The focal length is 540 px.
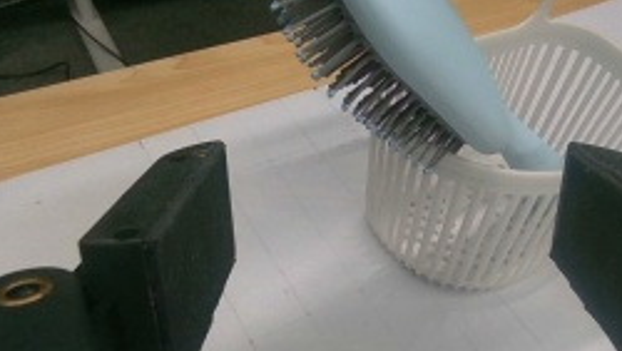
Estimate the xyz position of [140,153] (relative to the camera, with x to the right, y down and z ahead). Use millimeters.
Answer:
(-98, -12, 329)

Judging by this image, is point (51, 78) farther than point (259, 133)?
Yes

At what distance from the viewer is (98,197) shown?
30.5cm

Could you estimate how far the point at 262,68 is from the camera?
42.2cm

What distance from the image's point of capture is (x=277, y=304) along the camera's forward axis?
0.262 m

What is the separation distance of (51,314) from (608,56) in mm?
286

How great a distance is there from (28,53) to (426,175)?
1515 millimetres

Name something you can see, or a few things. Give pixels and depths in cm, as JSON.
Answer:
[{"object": "light blue hairbrush", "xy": [406, 36], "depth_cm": 15.4}, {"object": "white slatted basket", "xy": [518, 197], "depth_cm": 20.9}]

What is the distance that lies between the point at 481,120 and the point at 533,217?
60mm

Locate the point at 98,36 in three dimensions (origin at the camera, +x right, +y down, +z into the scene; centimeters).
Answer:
(-54.2, -35.6, 148.9)

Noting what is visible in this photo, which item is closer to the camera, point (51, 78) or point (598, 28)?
point (598, 28)

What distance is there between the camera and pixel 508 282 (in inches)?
10.49

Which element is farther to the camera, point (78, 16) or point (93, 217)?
point (78, 16)

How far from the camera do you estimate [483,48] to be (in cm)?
26.6

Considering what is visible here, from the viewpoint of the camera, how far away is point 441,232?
9.41 inches

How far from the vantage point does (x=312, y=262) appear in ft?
0.921

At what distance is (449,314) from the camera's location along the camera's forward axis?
0.857ft

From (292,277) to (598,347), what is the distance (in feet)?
0.520
